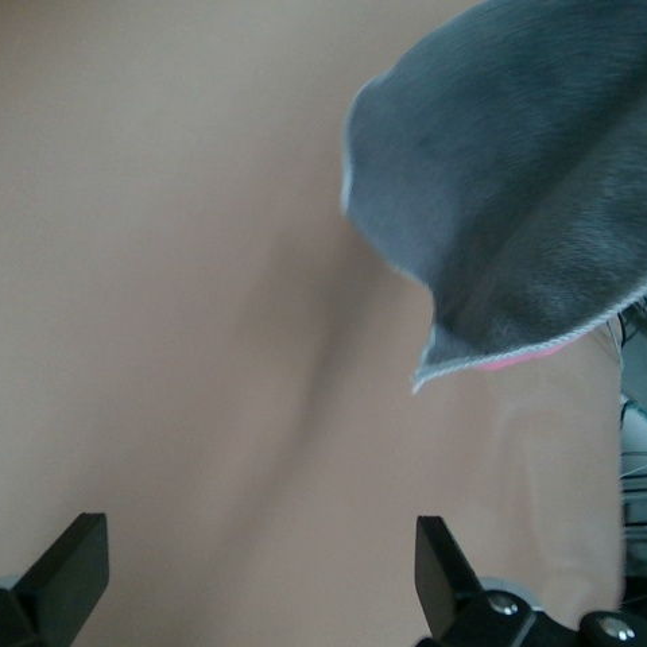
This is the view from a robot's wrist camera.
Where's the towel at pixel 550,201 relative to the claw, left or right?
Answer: Right.
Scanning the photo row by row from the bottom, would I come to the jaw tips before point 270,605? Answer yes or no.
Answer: No.
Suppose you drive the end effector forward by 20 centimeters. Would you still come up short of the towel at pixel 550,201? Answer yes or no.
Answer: No.
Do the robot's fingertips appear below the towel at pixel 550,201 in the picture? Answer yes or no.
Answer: Yes.
